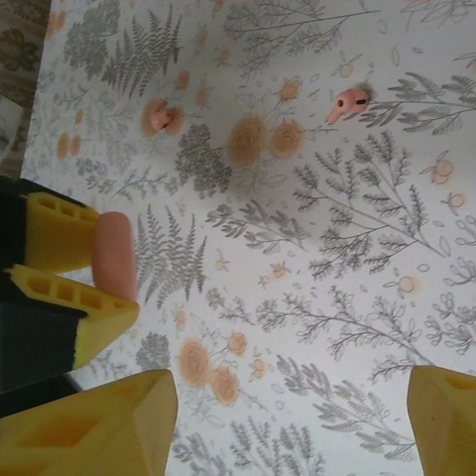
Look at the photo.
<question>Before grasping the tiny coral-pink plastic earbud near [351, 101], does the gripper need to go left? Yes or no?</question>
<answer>No.</answer>
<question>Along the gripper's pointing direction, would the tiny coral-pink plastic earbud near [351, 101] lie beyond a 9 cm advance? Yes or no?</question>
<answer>Yes.</answer>
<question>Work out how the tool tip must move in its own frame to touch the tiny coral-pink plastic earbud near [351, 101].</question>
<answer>4.0 cm right / 4.7 cm up / 18.5 cm forward.</answer>
